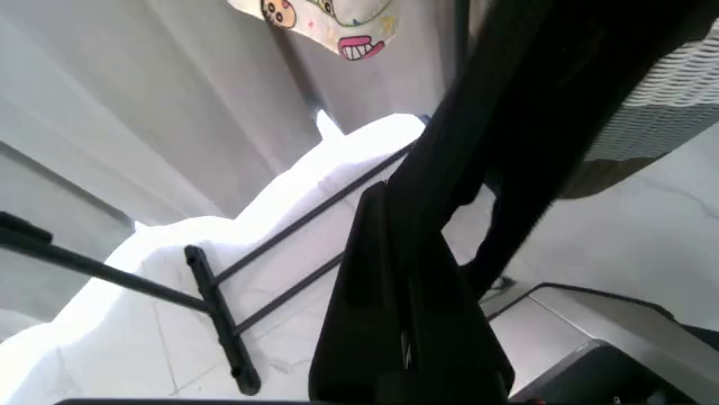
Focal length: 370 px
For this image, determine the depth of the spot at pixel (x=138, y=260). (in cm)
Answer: 93.9
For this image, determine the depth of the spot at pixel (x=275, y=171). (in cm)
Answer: 96.3
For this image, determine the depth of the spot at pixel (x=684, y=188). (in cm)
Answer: 78.4
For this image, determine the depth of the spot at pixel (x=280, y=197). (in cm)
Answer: 94.9
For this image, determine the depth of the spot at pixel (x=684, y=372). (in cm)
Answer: 40.6
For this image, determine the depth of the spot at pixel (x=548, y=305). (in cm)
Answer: 48.6
